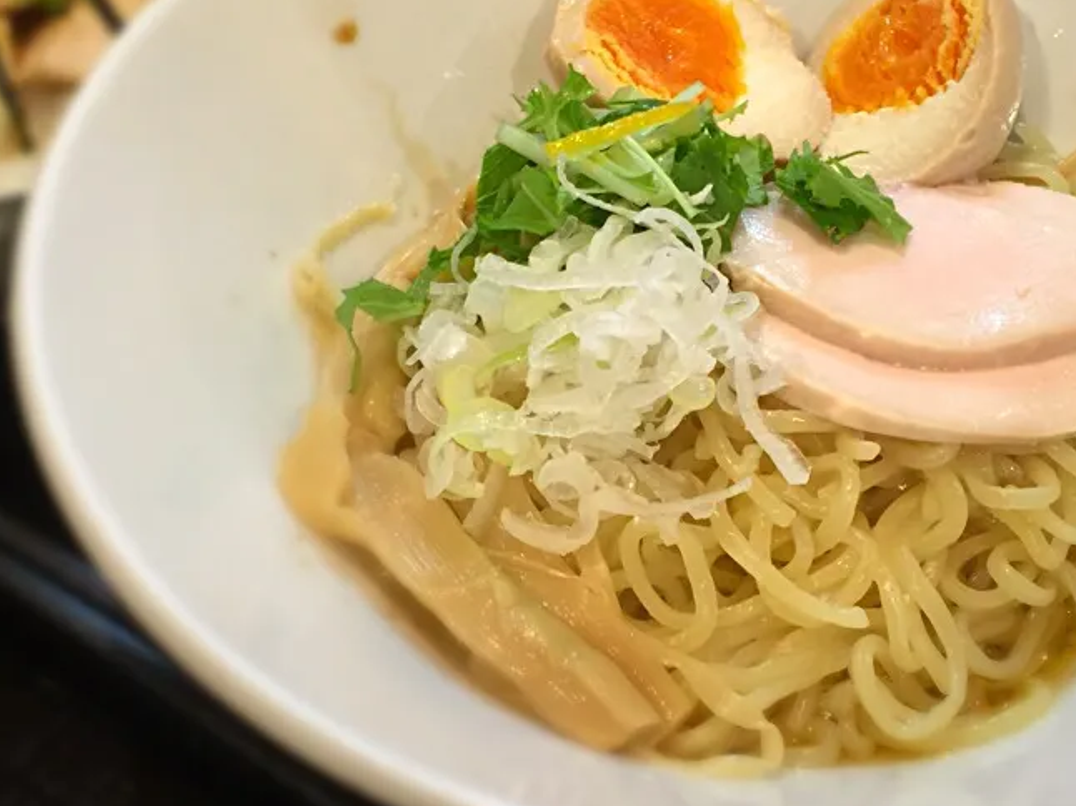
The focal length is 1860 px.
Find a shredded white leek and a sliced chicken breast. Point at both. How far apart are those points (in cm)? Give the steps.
Shredded white leek: pixel (588, 375), depth ≈ 28.6 cm
Sliced chicken breast: pixel (961, 275), depth ≈ 29.2 cm
Offset across the image ≈ 6.1 cm
Depth offset = 29.2 − 28.6 = 0.6 cm
Total distance = √(offset across the image² + depth offset²) = √(6.1² + 0.6²) = 6.1 cm
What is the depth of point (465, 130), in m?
0.330
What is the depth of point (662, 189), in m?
0.289
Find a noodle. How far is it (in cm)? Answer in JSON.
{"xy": [860, 565], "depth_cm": 29.1}
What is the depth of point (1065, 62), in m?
0.322
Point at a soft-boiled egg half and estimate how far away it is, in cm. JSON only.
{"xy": [687, 37], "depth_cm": 32.0}
